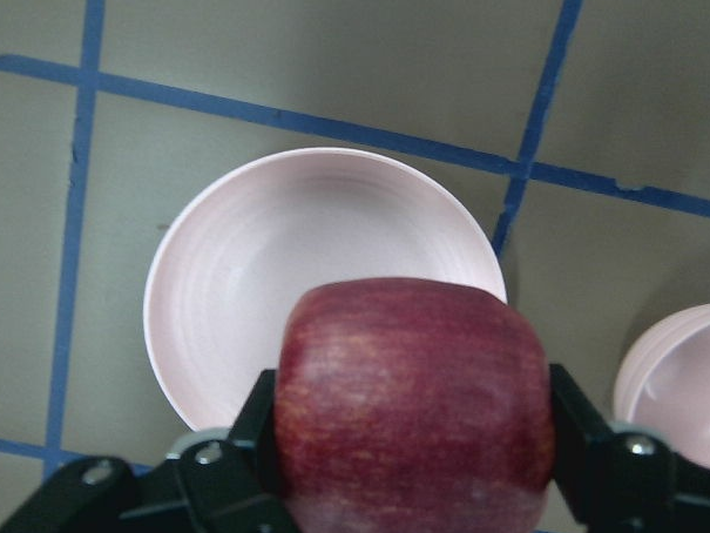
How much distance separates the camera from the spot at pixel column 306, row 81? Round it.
About 29 cm
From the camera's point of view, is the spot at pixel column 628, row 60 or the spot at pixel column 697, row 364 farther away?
The spot at pixel column 697, row 364
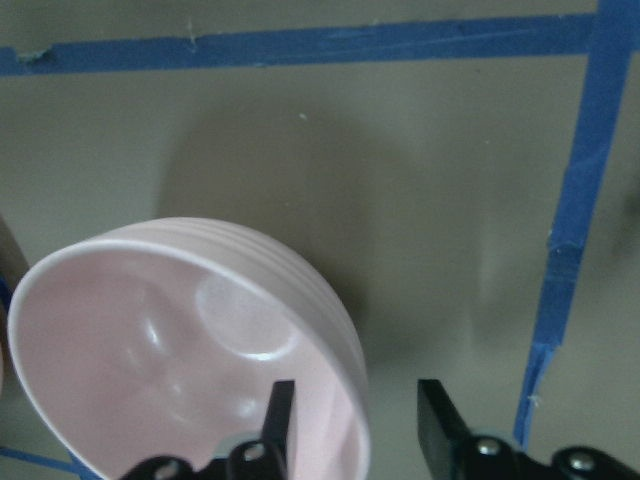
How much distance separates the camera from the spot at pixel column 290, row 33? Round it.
About 14 cm
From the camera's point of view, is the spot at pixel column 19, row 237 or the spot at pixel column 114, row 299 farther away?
The spot at pixel column 19, row 237
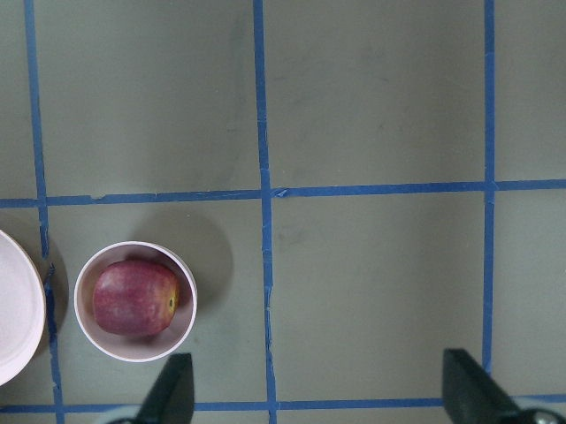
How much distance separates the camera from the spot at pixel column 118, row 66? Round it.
About 43 cm
